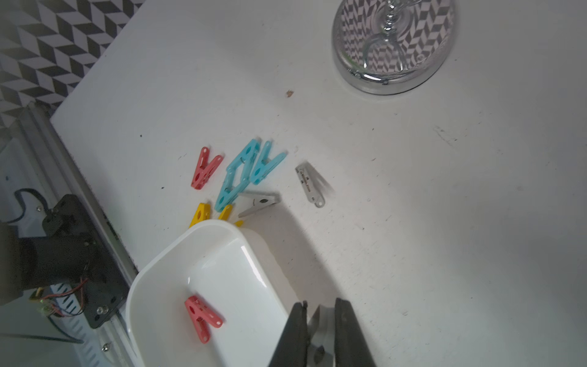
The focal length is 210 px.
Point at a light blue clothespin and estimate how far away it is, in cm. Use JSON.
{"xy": [245, 158], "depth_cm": 27.5}
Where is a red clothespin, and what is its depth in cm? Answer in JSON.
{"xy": [202, 316], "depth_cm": 26.1}
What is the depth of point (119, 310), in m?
0.30
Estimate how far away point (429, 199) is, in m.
0.24
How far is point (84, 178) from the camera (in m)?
0.34
